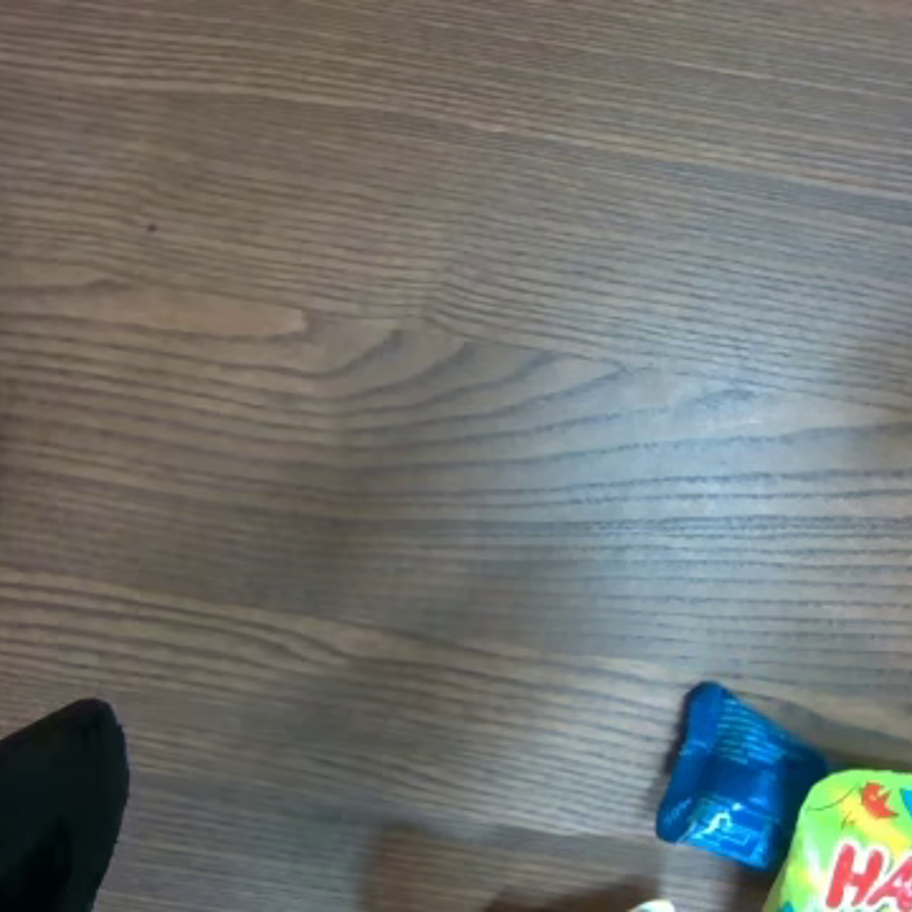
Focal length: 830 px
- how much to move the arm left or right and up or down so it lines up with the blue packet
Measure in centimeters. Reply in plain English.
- The move is 7.8cm right and 17.2cm down.
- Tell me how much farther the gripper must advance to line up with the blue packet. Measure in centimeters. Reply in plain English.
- Roughly 15.7cm ahead of the tips.
